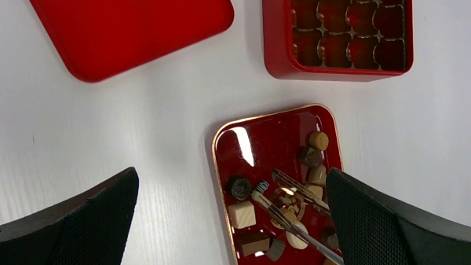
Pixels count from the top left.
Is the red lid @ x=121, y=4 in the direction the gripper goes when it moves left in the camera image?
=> yes
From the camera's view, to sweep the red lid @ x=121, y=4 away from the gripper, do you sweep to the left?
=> yes
